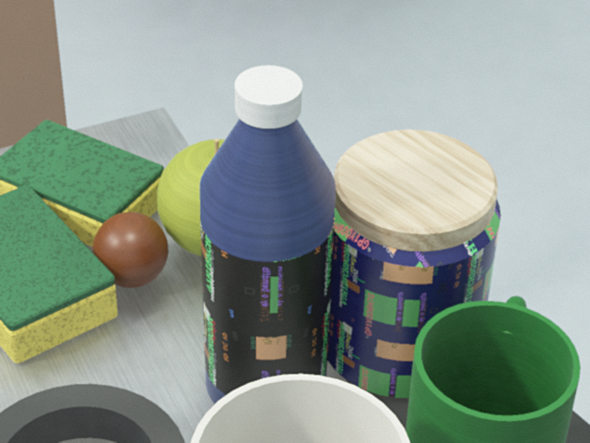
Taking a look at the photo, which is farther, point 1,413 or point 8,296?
point 8,296

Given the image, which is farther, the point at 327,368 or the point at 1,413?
the point at 327,368

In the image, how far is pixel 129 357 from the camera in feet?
2.511

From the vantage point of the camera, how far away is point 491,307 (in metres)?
0.656

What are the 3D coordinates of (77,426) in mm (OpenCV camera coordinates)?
(-110, 104, 716)

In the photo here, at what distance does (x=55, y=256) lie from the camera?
780 mm

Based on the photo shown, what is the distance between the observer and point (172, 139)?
0.913 meters

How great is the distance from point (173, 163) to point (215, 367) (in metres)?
0.138

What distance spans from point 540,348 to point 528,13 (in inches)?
74.55

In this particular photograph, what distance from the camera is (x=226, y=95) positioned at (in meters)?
2.276

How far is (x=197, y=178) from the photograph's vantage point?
2.582 feet

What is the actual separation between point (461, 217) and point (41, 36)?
560 millimetres

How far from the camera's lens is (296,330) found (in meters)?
0.691

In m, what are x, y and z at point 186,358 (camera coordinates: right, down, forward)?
(-0.059, 0.074, 0.766)

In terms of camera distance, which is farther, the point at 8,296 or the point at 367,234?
the point at 8,296

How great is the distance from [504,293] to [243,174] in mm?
1339

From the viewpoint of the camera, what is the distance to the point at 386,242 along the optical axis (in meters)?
0.677

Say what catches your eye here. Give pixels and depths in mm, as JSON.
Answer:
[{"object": "mug", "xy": [492, 377], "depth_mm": 686}]
